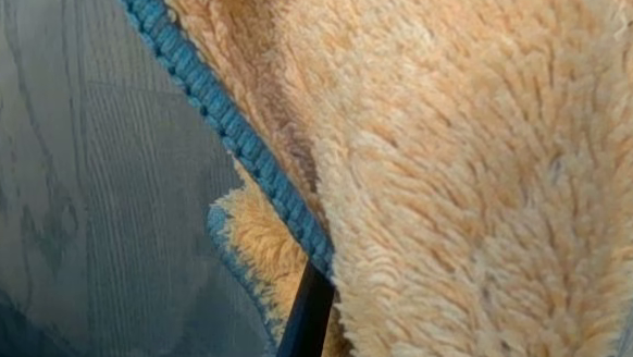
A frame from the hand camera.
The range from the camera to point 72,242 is 47.6 centimetres.
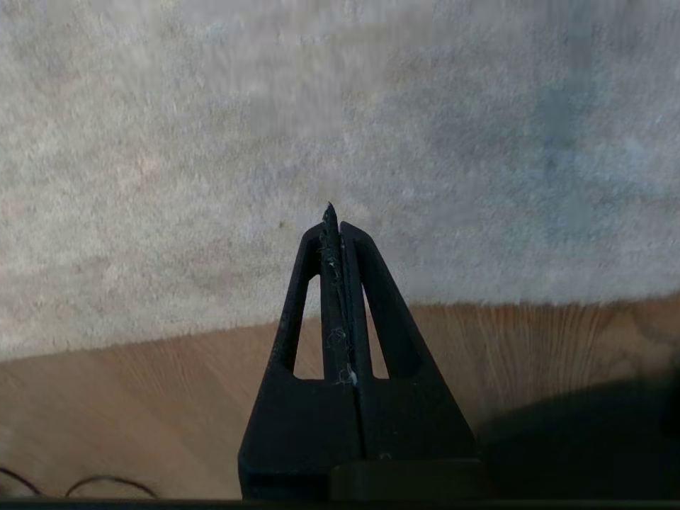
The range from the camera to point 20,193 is 32.8 centimetres.
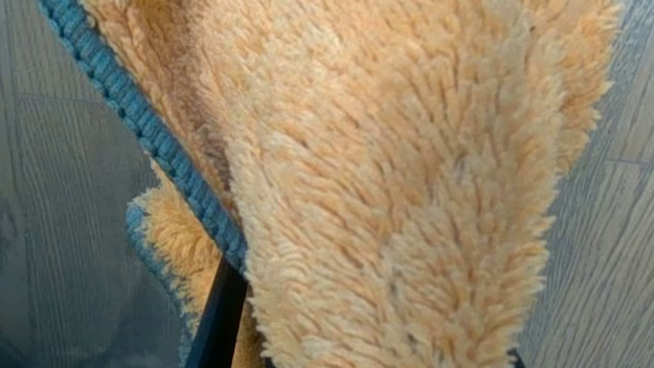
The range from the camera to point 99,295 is 46.3 centimetres.
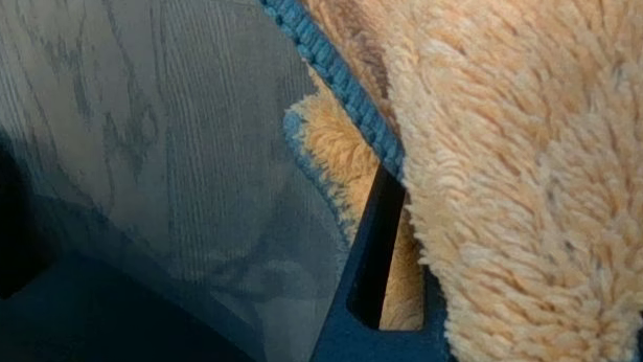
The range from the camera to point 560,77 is 6.0 centimetres.
